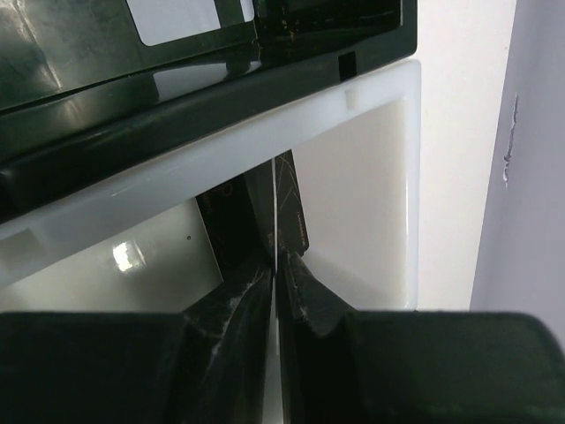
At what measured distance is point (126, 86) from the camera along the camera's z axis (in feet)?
0.364

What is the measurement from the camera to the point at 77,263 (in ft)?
0.462

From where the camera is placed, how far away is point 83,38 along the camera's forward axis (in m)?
0.119

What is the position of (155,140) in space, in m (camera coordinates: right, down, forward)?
(-0.026, -0.014, 0.072)

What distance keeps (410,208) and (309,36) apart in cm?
7.8

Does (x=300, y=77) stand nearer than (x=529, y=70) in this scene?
Yes

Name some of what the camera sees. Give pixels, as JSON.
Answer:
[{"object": "thin dark card", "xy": [287, 208]}]

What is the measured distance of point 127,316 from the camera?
0.033m

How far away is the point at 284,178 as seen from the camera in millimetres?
176

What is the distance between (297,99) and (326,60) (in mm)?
14

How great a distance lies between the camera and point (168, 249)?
0.164 metres

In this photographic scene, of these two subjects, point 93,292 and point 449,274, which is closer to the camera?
point 93,292

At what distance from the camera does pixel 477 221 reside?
393 millimetres

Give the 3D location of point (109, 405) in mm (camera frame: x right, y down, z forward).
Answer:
(-14, 16, 28)

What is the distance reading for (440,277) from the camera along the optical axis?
1.235 feet

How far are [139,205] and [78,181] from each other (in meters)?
0.013

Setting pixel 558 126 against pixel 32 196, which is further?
pixel 558 126

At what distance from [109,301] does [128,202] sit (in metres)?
0.103
